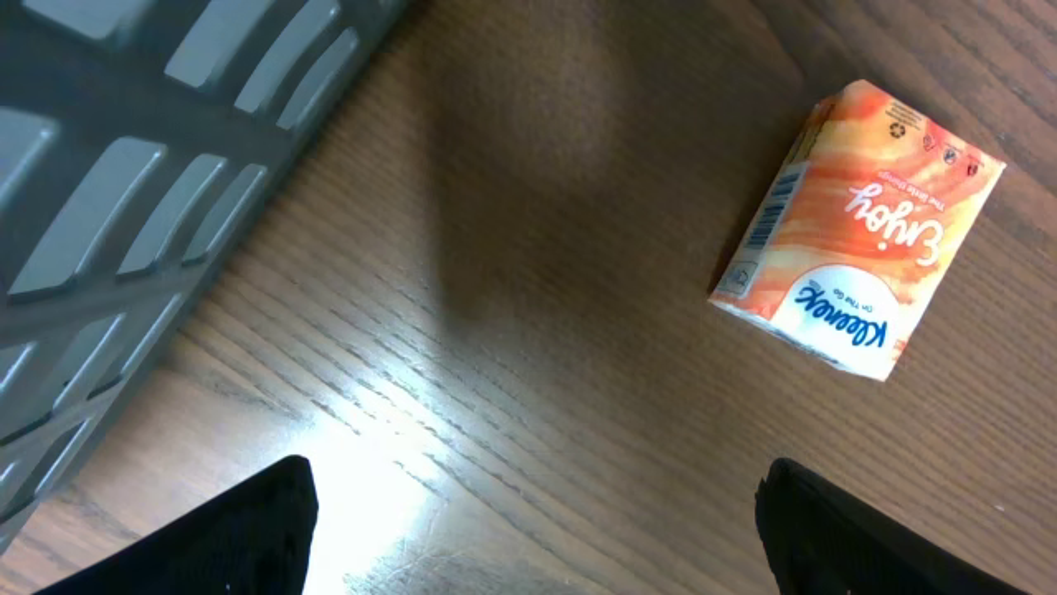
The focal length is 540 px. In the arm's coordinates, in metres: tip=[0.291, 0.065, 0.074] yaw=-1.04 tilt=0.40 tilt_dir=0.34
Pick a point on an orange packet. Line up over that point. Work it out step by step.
Orange packet: at (882, 184)
Where the gripper would land: (509, 382)
Offset right in the image: about 0.106 m
Offset up in the image: about 0.063 m
Image right, in the arm's axes = (cos(yaw), sin(yaw)) = (cos(-1.04), sin(-1.04)) = (0.506, -0.862)
Image up, in the arm's axes = (-sin(yaw), cos(yaw)) = (0.862, 0.506)
Move = offset right * image right + offset up * image up = 0.106 * (0.506, -0.862) + 0.063 * (0.862, 0.506) = (0.108, -0.059) m
Target = tip + move = (0.291, 0.065) + (0.108, -0.059) = (0.399, 0.006) m
Distance to move = sqrt(0.108^2 + (-0.059)^2) = 0.123 m
Lined up to begin with (within 0.02 m)? 0.123 >= 0.02, so no
